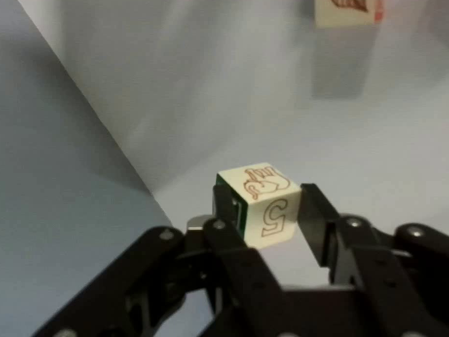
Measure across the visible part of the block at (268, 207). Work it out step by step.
Real size ≈ 3.9 cm
Opposite edges: (248, 165), (284, 241)
Size in pixels = √((284 − 248)² + (241 − 165)²) = 84 px
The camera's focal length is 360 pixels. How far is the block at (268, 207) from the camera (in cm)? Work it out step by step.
Depth = focal length × real size ÷ size in pixels = 360 × 3.9 ÷ 84 = 16.7 cm
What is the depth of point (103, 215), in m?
0.306
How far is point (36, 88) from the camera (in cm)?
32.8
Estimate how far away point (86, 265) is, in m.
0.271
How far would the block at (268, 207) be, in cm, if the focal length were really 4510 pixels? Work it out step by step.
Depth = focal length × real size ÷ size in pixels = 4510 × 3.9 ÷ 84 = 209.4 cm
